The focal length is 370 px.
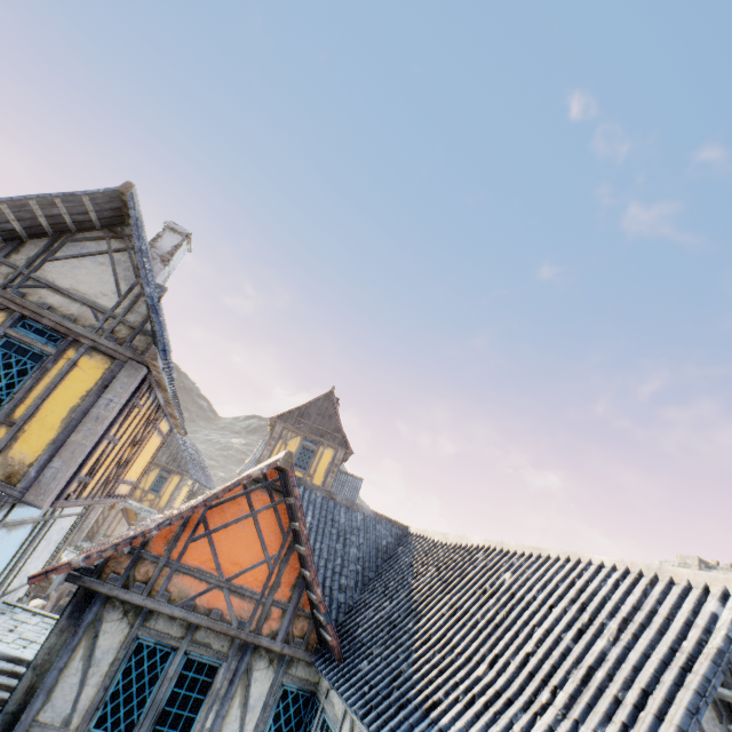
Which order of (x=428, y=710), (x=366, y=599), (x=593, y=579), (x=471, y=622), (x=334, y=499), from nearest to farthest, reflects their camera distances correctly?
(x=428, y=710)
(x=593, y=579)
(x=471, y=622)
(x=366, y=599)
(x=334, y=499)

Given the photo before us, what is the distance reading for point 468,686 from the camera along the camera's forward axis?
453 centimetres

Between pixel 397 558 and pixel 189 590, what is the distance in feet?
16.0

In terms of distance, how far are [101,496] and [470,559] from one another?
9286 millimetres

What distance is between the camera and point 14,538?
7453mm

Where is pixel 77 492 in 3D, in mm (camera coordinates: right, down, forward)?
(-6060, 2652, 7680)

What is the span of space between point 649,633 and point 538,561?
88.6 inches

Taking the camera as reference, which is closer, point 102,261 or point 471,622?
point 471,622

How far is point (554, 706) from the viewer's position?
3.84m

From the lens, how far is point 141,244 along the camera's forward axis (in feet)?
24.7

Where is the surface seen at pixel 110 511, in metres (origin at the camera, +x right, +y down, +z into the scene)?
(-17.57, 10.02, 25.16)

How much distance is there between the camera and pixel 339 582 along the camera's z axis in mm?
8188

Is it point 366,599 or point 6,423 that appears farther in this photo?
point 366,599

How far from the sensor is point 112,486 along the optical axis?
1014 centimetres

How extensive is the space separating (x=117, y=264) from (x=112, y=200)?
1.32 meters

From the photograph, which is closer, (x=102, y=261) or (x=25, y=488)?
(x=25, y=488)

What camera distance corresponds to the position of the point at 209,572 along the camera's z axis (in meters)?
6.45

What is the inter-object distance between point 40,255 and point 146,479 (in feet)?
76.4

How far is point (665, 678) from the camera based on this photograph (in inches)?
140

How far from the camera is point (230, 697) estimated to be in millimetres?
6387

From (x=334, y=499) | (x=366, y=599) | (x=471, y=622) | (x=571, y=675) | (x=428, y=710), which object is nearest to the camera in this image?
(x=571, y=675)

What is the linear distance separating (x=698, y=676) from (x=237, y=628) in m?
6.27

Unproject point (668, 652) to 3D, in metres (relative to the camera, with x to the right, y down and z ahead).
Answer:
(3.11, 2.95, 3.77)
